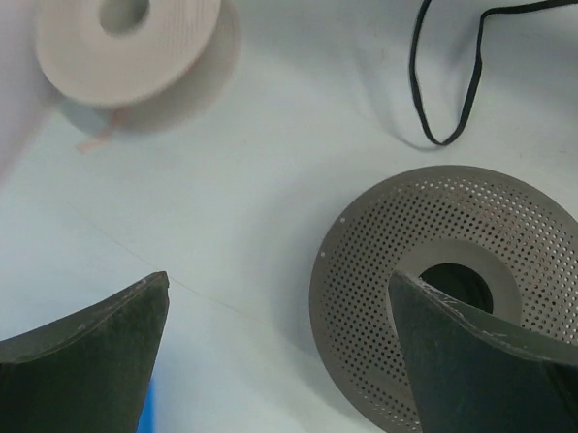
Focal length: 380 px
Moving a pointer rightward across the image, is the perforated grey spool at x=478, y=218 reached after the white spool at x=110, y=52? Yes
Which answer, left or right, is the true side of the gripper where the white spool at x=110, y=52 sits in the camera view? Left
